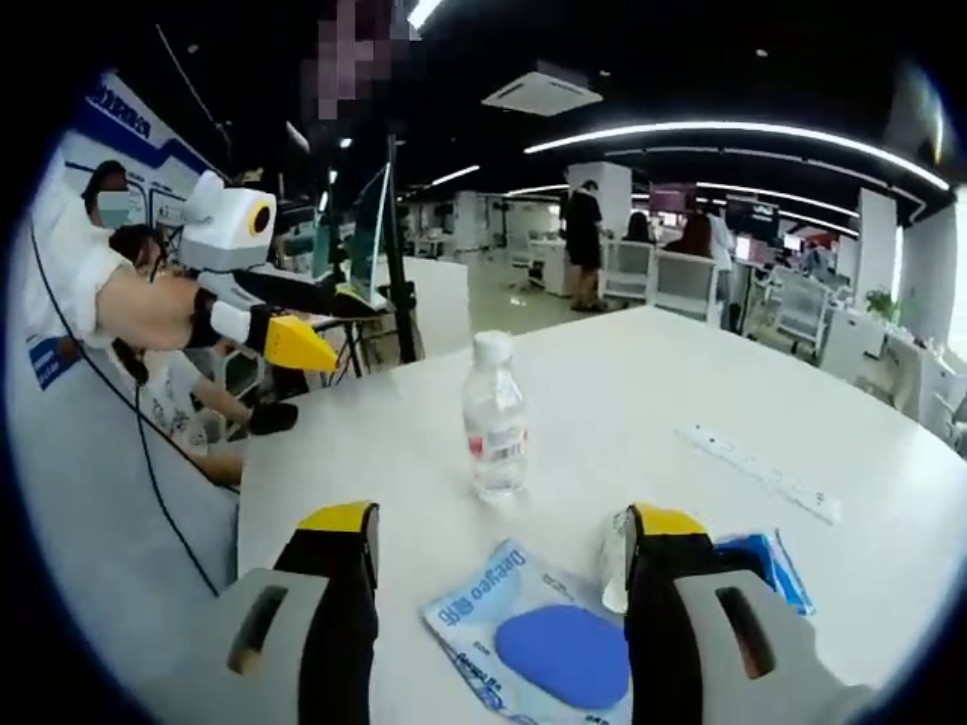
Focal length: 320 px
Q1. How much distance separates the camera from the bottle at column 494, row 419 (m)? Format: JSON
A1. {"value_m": 0.266}

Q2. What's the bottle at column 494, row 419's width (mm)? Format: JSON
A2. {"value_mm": 53}

